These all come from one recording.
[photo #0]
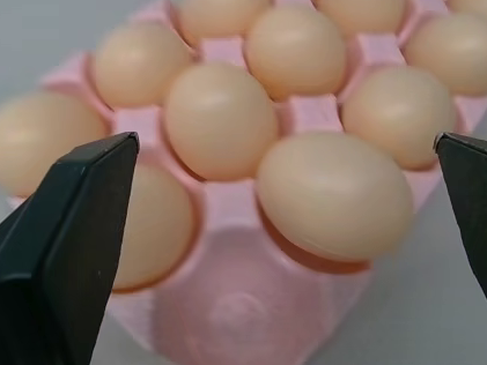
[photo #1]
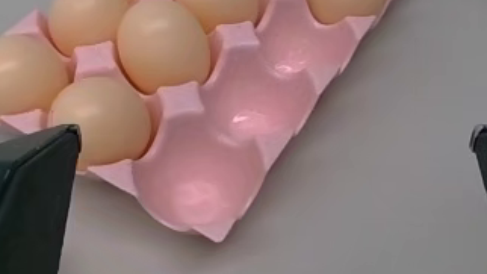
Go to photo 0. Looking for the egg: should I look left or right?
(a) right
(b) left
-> (a) right
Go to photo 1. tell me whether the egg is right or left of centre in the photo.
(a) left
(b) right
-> (a) left
